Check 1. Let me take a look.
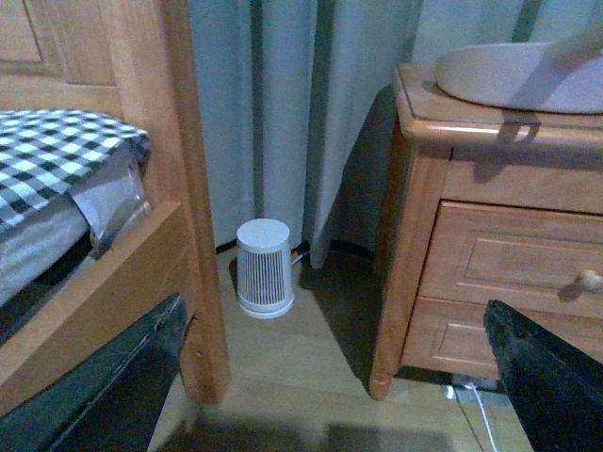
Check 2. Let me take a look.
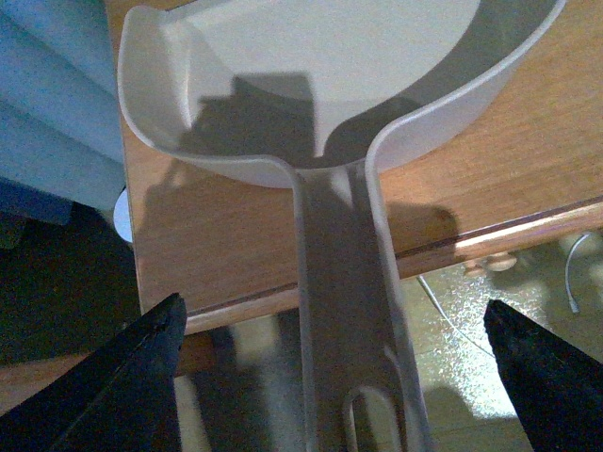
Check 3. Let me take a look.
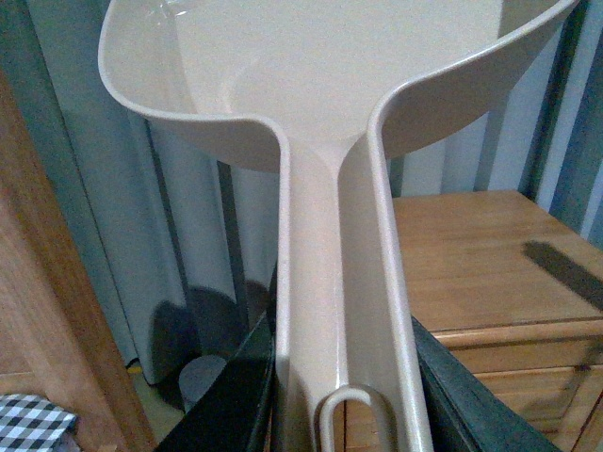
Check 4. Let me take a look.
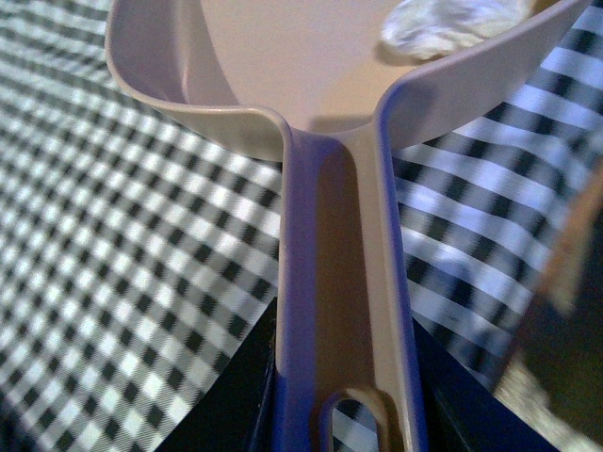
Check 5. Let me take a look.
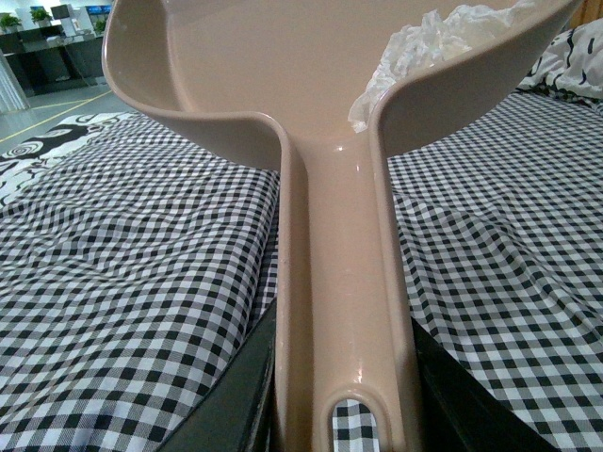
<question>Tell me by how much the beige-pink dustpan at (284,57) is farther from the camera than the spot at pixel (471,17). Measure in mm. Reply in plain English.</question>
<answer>About 54 mm.</answer>
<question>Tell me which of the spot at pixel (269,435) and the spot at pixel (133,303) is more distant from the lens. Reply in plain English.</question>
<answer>The spot at pixel (133,303), I'd say.</answer>
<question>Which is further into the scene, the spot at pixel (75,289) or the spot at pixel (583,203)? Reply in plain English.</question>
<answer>The spot at pixel (583,203) sits farther back.</answer>
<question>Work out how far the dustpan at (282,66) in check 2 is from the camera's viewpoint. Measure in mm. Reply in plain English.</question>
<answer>It's about 226 mm away.</answer>
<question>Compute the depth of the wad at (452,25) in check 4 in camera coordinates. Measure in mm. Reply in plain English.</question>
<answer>The depth is 165 mm.</answer>
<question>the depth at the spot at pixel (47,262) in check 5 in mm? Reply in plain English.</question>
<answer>The camera is 501 mm from the spot at pixel (47,262) in check 5.</answer>
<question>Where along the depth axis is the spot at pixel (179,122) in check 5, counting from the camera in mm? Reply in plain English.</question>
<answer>It's 123 mm away.</answer>
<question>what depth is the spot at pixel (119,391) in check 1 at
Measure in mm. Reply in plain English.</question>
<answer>It's about 71 mm away.</answer>
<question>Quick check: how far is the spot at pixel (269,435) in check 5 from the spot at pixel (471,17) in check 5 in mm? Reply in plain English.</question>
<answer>It comes to 164 mm.</answer>
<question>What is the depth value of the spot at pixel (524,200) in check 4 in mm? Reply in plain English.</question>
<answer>Its depth is about 153 mm.</answer>
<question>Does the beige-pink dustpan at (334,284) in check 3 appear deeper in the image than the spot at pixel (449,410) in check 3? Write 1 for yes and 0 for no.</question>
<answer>1</answer>
